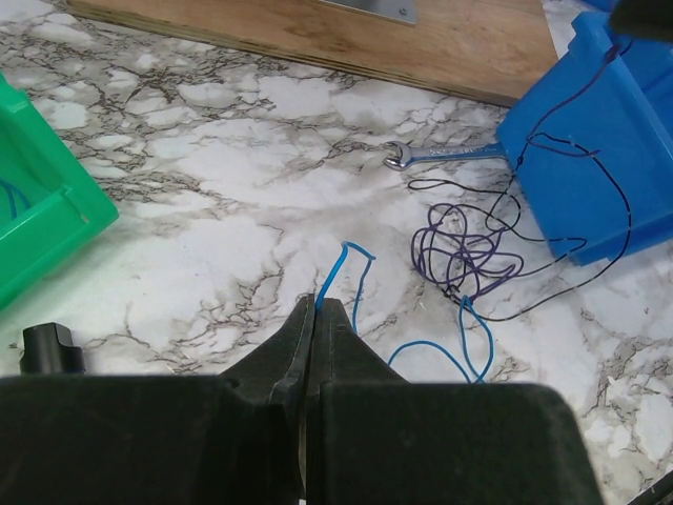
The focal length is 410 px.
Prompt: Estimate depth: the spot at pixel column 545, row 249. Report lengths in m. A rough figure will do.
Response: 0.34

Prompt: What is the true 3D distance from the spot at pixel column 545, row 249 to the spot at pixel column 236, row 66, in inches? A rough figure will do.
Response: 11

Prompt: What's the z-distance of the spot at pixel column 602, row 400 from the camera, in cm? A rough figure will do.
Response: 30

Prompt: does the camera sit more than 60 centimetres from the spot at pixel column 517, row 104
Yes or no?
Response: no

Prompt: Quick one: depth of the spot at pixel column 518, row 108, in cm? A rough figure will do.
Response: 34

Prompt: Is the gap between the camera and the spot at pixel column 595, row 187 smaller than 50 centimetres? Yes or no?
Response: yes

